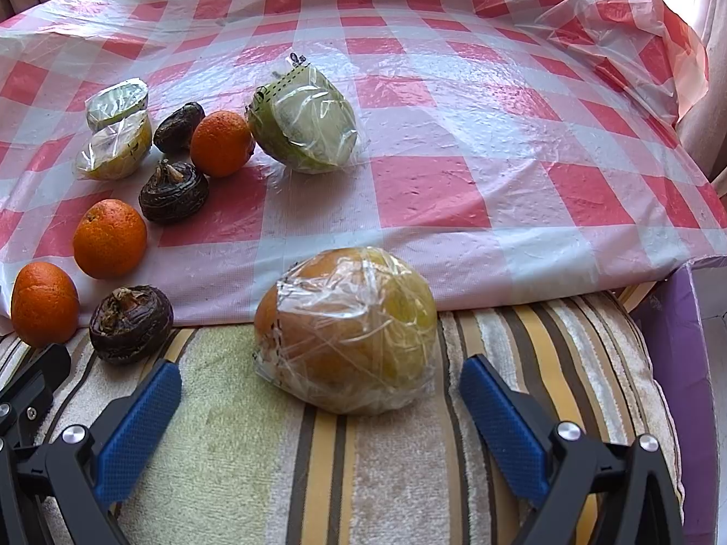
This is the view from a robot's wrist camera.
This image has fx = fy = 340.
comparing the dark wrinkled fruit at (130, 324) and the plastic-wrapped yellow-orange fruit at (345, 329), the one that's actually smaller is the dark wrinkled fruit.
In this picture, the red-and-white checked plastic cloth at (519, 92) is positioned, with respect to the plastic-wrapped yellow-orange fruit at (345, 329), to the right.
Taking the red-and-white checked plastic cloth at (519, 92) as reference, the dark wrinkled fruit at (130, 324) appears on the left side in the photo.
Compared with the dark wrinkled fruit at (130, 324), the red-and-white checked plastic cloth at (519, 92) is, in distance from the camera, farther.
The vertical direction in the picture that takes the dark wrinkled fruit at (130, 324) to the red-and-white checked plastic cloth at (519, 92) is up.
